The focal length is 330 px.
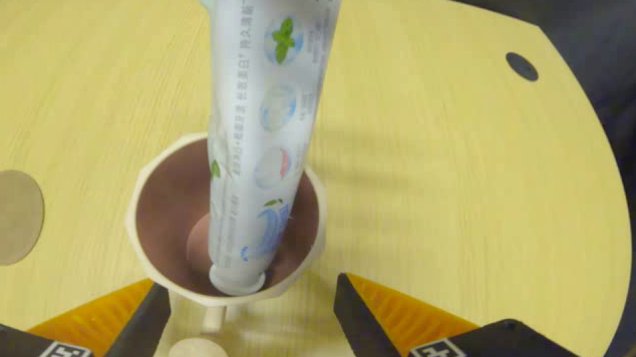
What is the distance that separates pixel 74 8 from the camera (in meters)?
0.27

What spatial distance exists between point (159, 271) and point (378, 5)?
0.40 m

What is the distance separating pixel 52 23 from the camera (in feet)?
0.83

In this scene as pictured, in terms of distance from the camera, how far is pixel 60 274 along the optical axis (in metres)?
0.16

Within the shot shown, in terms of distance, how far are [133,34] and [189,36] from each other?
65mm

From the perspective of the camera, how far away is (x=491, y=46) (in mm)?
348

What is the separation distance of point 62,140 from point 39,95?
0.08 meters

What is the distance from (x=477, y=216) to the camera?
0.798 ft

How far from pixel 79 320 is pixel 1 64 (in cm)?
38.4

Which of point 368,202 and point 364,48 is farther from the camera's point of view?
point 364,48

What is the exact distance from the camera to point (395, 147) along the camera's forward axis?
0.26 meters

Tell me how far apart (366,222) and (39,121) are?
11.77 inches

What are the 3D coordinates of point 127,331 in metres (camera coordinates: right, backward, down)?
(-0.062, -0.087, 0.065)

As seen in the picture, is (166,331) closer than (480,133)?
Yes

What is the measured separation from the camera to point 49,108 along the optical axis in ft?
0.69

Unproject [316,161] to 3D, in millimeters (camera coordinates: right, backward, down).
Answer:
(-1, -242, -14)

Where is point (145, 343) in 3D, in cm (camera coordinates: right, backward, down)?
(-6.4, -10.0, 8.0)

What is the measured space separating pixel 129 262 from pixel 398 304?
169mm

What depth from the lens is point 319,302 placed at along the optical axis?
20.0cm

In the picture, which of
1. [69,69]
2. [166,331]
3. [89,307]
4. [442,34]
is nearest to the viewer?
[89,307]

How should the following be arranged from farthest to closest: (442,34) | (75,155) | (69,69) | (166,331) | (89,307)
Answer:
(442,34)
(69,69)
(75,155)
(166,331)
(89,307)

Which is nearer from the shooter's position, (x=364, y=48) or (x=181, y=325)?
(x=181, y=325)

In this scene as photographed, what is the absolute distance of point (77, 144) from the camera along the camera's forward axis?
205mm
